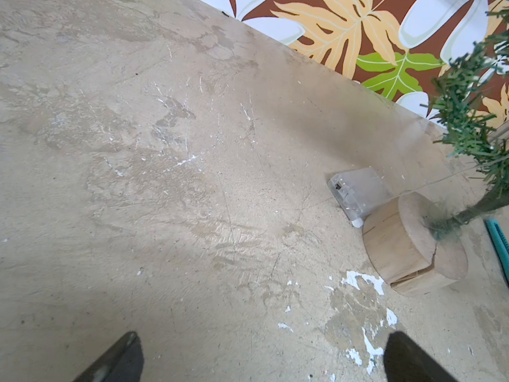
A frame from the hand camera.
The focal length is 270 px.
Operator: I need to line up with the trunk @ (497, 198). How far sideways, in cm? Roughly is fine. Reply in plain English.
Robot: The side offset from the fingertips to the trunk @ (497, 198) works out to 19 centimetres right.
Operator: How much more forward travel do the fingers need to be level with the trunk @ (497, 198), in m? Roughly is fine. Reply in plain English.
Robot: Projected onto the approach axis, the distance from the fingertips to the trunk @ (497, 198) comes to 0.14 metres.
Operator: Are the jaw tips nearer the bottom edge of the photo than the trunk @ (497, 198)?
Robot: Yes.
